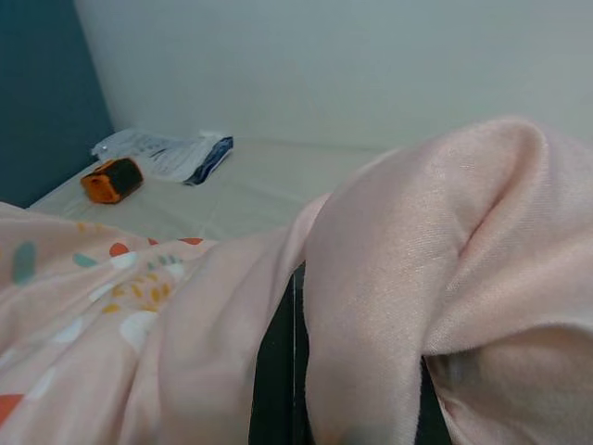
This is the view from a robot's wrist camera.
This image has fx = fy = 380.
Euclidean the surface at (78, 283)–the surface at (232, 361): 9.5 centimeters.
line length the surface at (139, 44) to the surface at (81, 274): 82.9 centimeters.
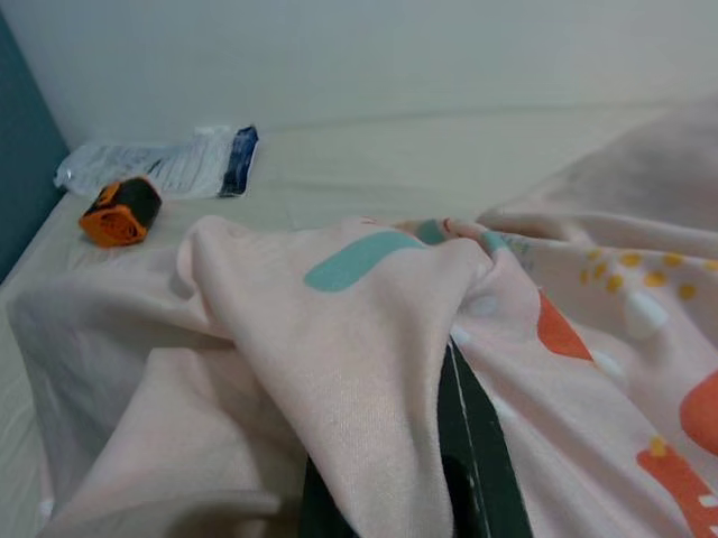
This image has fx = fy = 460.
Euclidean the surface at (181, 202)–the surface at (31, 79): 32.3 centimeters.
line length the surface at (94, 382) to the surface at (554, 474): 13.4 centimeters.
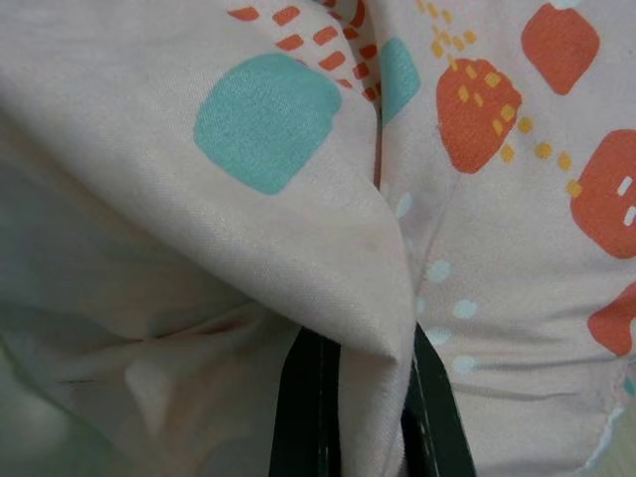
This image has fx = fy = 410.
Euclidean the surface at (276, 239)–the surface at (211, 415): 5.8 centimeters.
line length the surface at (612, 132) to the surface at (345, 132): 9.0 centimeters.
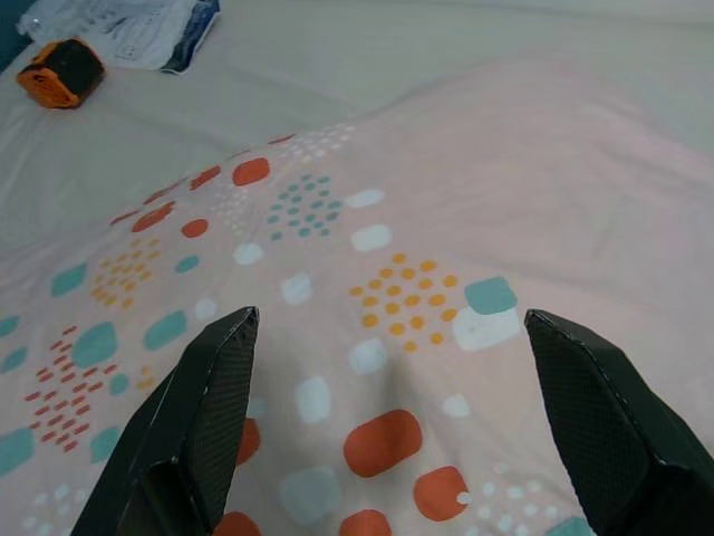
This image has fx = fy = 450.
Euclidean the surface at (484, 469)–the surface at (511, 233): 12.6 centimeters.
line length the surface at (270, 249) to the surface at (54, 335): 14.4 centimeters.
